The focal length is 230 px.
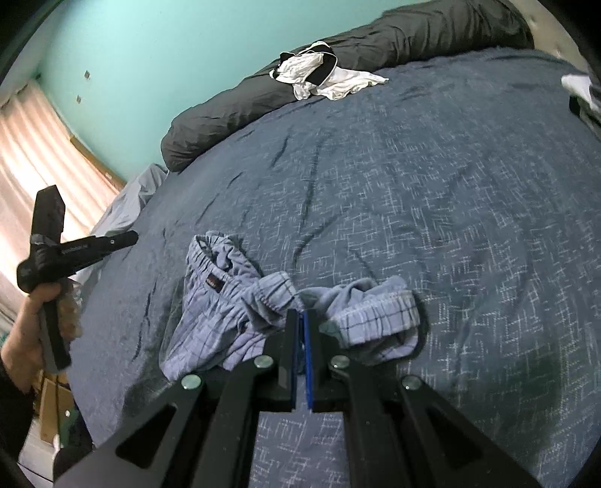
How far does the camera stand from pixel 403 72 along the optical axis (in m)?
0.439

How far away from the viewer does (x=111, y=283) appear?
0.616 meters

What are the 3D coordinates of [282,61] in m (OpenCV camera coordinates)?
(-0.060, -0.734, 0.644)

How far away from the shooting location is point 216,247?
0.915ft

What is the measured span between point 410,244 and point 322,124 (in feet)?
1.256

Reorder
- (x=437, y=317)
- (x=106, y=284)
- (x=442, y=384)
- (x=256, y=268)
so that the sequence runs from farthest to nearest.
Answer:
1. (x=106, y=284)
2. (x=256, y=268)
3. (x=437, y=317)
4. (x=442, y=384)

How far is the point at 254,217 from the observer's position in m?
0.328

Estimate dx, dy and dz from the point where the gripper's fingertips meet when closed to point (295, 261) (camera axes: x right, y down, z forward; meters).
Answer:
(-0.004, -0.032, 0.105)

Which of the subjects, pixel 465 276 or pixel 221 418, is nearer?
pixel 221 418

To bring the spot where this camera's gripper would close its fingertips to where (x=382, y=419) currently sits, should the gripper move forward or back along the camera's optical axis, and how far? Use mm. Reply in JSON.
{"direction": "back", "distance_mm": 79}

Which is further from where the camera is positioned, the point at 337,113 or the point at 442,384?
the point at 337,113

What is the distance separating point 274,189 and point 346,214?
156 mm

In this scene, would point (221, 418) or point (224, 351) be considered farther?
point (224, 351)

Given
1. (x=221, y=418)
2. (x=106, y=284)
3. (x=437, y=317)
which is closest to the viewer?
(x=221, y=418)

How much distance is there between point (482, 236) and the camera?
0.140 metres

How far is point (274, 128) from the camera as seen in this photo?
594mm

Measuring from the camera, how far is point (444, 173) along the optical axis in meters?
0.194

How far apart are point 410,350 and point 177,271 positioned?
36.9 centimetres

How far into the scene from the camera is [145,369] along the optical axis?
0.875 feet

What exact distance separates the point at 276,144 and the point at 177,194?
0.461 meters

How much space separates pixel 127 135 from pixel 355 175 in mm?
1789

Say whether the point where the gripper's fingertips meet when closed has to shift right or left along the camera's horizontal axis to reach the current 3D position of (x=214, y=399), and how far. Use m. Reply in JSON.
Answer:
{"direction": "left", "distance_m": 0.029}

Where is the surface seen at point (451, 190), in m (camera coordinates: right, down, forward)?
(0.144, -0.064, 0.180)

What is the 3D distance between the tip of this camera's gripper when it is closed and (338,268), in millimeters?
85

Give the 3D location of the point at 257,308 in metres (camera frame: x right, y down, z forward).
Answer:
(-0.027, 0.034, 0.152)

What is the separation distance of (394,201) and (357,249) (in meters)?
0.064

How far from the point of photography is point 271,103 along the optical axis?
2.307ft
